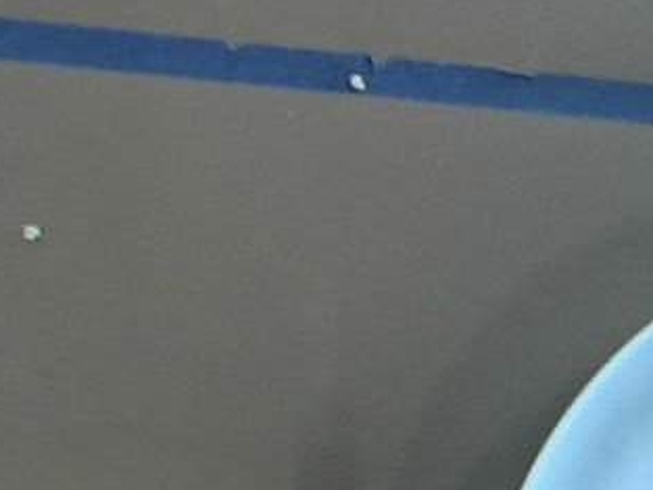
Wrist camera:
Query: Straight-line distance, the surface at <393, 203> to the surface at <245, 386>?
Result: Approx. 5.0 centimeters.
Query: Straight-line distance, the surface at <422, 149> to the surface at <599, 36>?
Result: Approx. 4.8 centimeters.
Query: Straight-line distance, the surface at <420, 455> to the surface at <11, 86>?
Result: Approx. 11.5 centimeters.
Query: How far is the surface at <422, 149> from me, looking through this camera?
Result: Approx. 21.0 centimeters.
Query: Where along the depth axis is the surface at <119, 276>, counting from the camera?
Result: Approx. 20.0 centimeters.
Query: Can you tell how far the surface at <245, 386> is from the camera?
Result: Approx. 20.0 centimeters.
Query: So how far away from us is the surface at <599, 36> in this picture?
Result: Approx. 21.7 centimeters.
